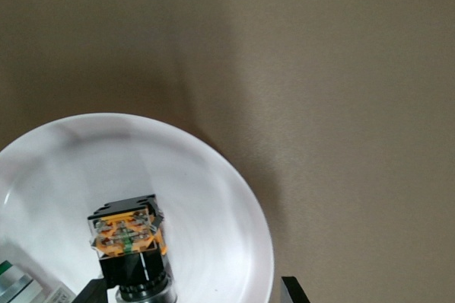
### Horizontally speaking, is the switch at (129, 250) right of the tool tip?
No.

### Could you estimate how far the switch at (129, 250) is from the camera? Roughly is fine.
The switch at (129, 250) is at a depth of 6 inches.

